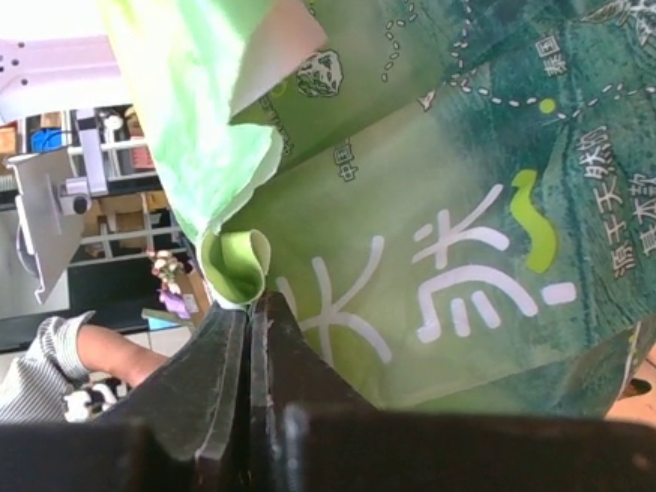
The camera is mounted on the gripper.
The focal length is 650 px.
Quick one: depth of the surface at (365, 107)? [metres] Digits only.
0.161
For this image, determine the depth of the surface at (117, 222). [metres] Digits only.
5.457
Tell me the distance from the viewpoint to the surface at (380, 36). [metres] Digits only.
0.164
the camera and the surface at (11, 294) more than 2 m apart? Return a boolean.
True
